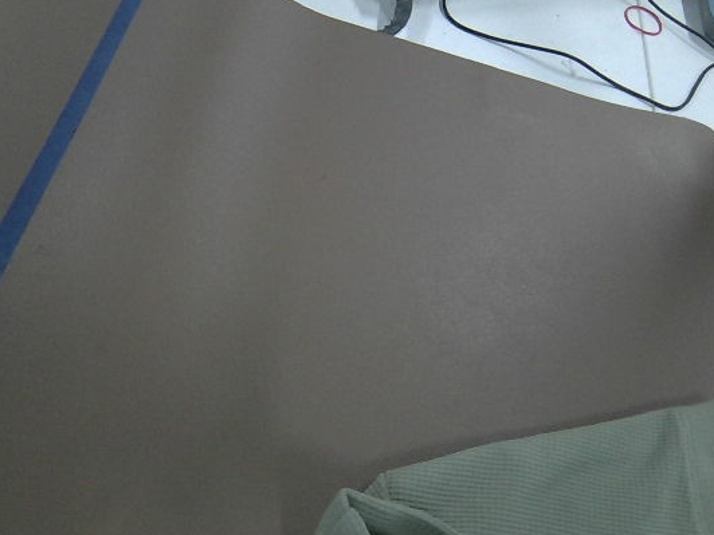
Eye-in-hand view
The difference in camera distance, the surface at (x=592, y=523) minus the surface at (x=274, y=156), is -0.05 meters.
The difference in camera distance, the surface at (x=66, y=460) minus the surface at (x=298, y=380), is -0.04 meters.
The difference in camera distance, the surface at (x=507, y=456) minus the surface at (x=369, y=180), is -0.06 meters.
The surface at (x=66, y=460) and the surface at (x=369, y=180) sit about 0.18 meters from each other.
